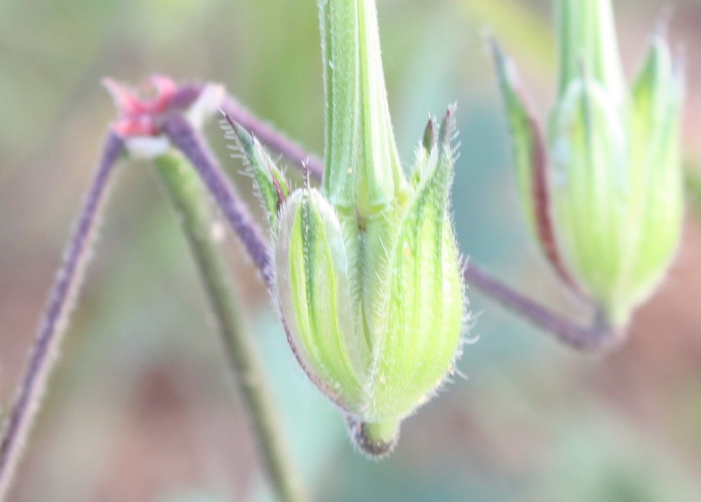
the purple stem at pixel (471, 273) depth value (m) = 0.034
real distance the purple stem at pixel (471, 273) to the red flower remnant at pixel (140, 106) (m) = 0.011
the green seed pod at pixel (373, 299) camera range (m) = 0.025
camera depth of the red flower remnant (m) = 0.033
